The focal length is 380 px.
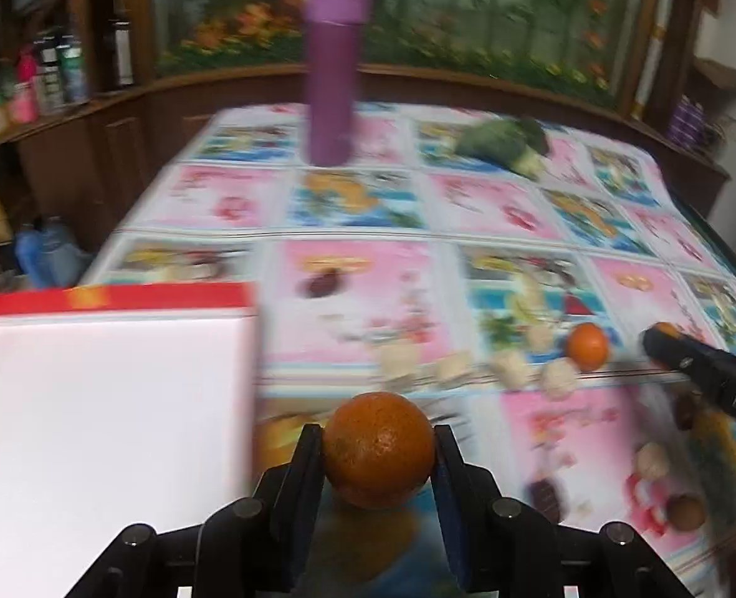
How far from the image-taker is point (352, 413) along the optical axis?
107mm

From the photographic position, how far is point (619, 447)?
0.630 feet

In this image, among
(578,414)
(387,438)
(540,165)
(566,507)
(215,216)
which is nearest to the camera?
(387,438)

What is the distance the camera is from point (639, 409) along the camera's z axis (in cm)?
21.3

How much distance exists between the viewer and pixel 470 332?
0.850 ft

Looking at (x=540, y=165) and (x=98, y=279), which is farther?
(x=540, y=165)

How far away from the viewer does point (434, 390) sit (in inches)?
8.72

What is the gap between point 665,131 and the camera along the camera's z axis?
1.14 meters

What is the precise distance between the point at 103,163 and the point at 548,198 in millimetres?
1449

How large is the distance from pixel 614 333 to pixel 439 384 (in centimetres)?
16.4

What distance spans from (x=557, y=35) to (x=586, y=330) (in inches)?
56.80

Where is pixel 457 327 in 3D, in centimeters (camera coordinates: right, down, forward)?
(6.2, 1.9, 26.1)

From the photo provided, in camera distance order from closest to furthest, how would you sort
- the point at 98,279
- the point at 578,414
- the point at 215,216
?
the point at 578,414 < the point at 98,279 < the point at 215,216

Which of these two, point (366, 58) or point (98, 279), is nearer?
point (98, 279)

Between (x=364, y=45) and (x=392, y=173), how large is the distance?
3.358ft

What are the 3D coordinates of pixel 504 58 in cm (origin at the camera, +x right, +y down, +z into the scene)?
(48.4, -89.1, 114.1)

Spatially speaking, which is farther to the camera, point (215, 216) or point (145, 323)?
point (215, 216)

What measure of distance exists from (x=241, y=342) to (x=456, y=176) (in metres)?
0.33

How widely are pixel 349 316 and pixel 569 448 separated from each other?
0.549 feet

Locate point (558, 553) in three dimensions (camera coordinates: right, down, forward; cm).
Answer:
(3.7, 4.8, 5.6)

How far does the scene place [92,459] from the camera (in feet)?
0.52

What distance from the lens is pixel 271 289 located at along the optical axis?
0.917 ft

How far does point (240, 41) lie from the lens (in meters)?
1.06
